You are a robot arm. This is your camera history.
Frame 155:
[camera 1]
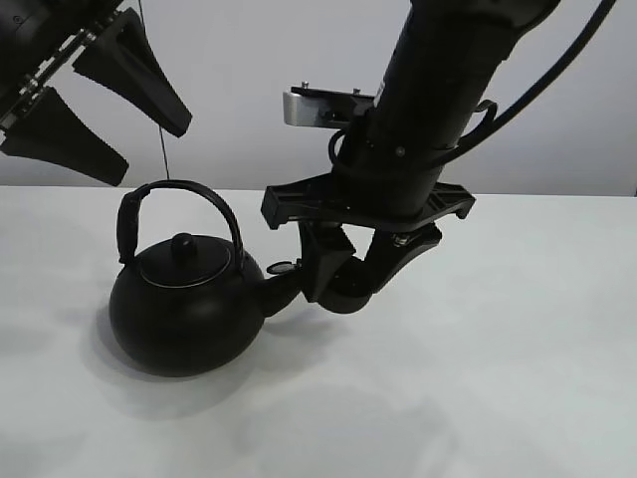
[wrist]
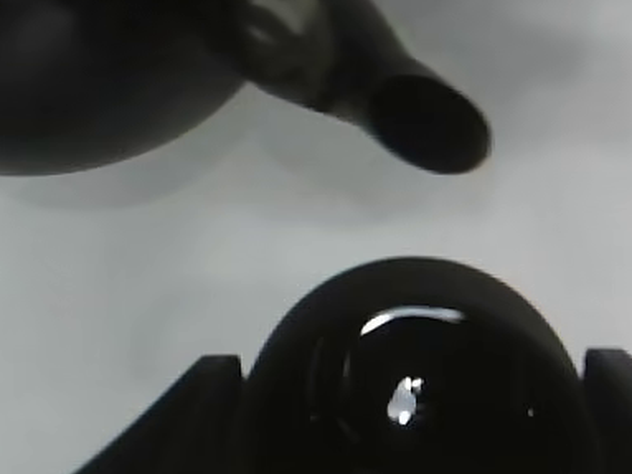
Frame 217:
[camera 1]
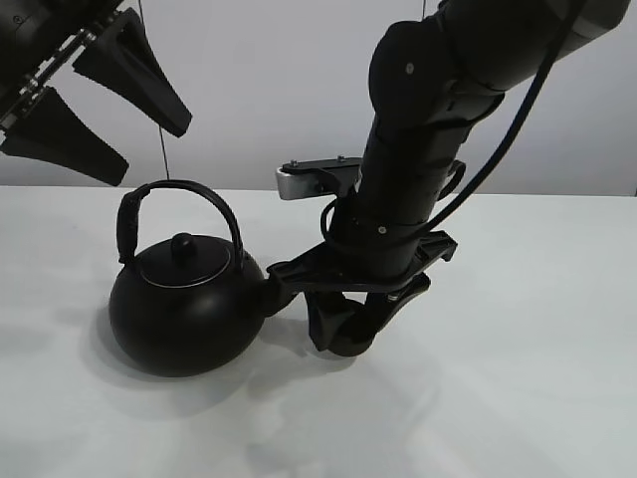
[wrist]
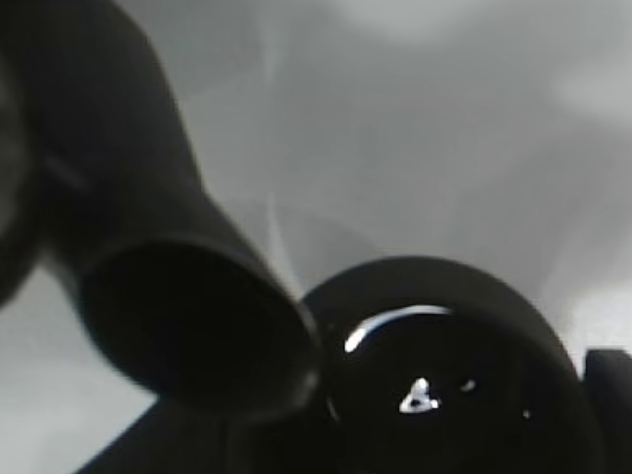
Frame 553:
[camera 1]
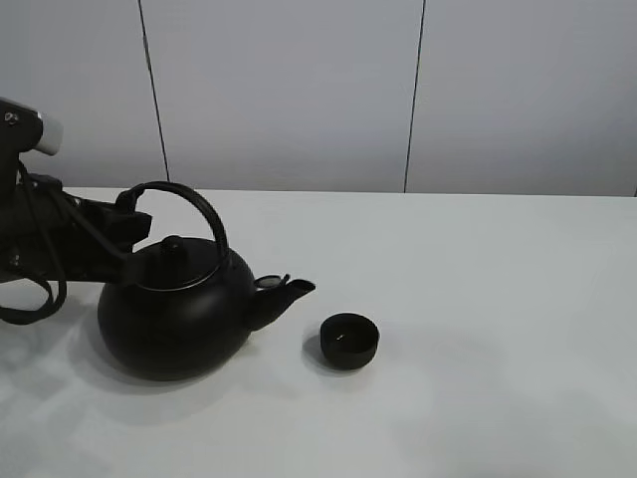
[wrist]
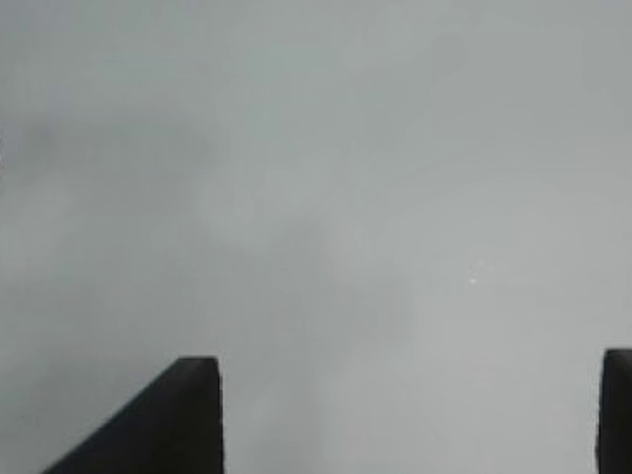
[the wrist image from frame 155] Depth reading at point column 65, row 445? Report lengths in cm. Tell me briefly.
About 25.3 centimetres from the camera.
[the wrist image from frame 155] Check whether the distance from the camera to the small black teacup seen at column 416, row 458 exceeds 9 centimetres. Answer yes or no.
yes
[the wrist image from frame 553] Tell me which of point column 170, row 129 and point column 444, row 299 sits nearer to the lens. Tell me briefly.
Looks like point column 444, row 299.
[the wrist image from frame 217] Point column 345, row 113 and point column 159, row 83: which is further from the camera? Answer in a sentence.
That's point column 345, row 113.
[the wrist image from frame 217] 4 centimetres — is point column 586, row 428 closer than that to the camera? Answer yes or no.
no
